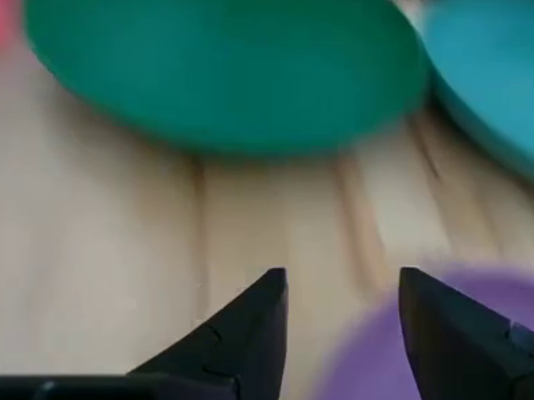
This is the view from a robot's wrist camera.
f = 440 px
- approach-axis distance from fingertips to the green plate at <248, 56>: 24 centimetres.
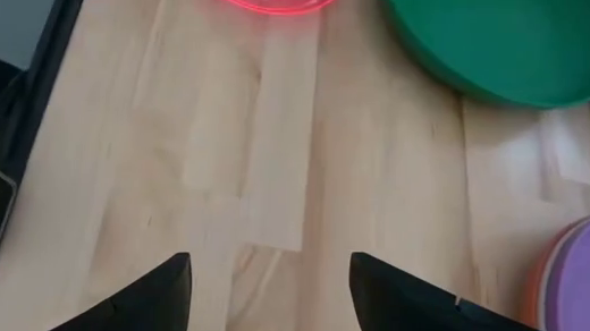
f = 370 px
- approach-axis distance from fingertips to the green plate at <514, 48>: 29 centimetres.
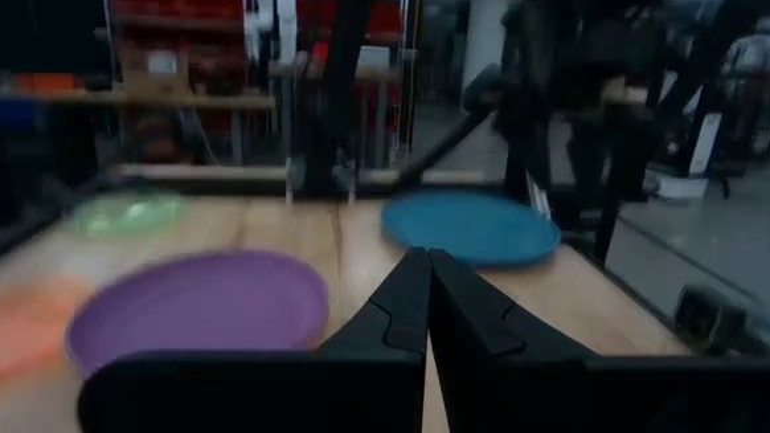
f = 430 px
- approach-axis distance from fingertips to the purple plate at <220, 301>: 25 centimetres.
